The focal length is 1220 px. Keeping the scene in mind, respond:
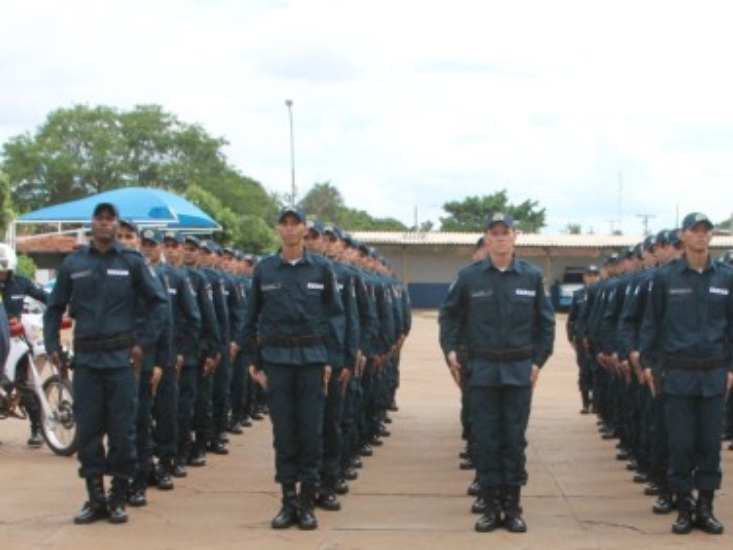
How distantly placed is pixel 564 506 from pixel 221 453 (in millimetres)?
4027

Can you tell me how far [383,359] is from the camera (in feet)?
40.6

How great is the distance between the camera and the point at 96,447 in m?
8.23

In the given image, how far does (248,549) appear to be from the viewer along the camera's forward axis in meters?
7.47

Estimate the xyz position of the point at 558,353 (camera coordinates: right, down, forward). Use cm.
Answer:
(508, 209, 3210)

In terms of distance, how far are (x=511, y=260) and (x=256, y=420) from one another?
7.36m

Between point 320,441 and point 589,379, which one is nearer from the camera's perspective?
point 320,441

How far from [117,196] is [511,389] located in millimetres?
13785

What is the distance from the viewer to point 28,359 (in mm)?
11464

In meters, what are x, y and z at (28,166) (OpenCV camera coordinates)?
(-21.47, -6.86, 79.35)

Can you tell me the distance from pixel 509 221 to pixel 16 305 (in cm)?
570

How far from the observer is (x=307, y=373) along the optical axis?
27.1ft

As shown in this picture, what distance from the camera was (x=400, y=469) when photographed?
441 inches

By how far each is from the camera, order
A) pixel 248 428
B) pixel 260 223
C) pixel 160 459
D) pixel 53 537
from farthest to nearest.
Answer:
pixel 260 223, pixel 248 428, pixel 160 459, pixel 53 537

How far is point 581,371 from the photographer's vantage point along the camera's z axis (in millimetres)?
16102

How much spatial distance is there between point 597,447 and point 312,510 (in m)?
5.31

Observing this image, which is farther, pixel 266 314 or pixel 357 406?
pixel 357 406

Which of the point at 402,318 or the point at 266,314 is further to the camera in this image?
the point at 402,318

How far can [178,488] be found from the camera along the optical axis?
32.0 feet

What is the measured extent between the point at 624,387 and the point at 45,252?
144 feet

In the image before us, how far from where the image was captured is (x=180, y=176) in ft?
265

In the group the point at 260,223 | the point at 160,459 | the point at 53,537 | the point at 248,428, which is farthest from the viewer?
the point at 260,223

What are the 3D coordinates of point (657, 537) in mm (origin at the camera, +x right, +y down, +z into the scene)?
(1898, 1709, 7839)
